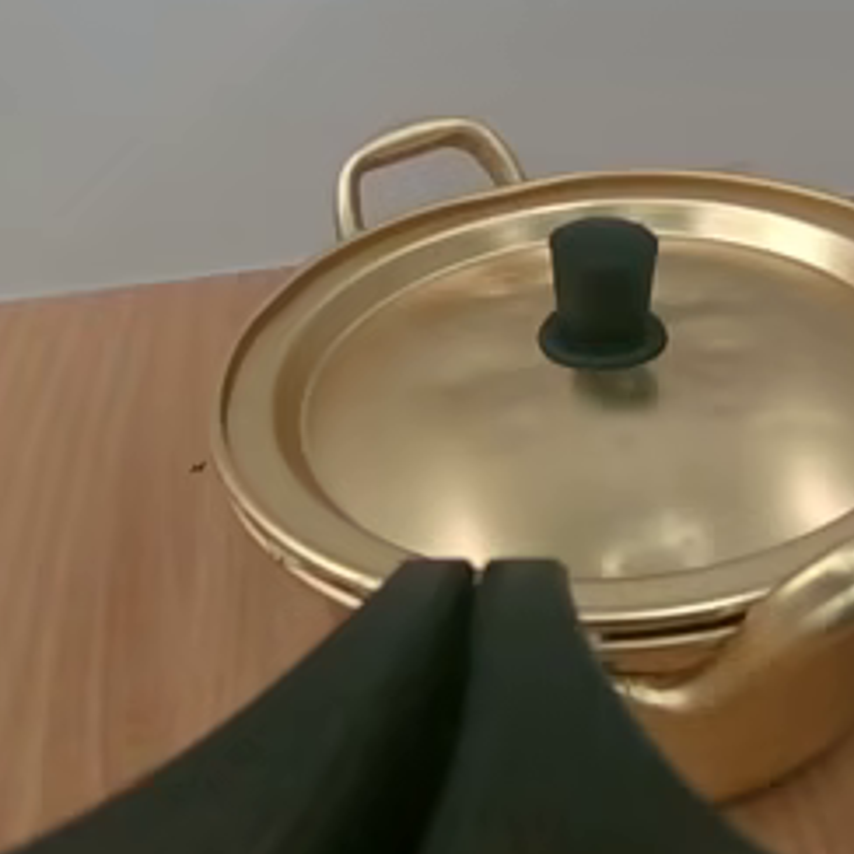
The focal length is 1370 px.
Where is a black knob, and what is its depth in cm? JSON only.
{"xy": [603, 292], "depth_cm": 27.9}
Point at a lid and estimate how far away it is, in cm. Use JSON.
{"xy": [617, 407], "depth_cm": 27.4}
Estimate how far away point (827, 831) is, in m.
0.27
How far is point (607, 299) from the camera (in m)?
0.28
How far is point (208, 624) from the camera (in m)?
0.33
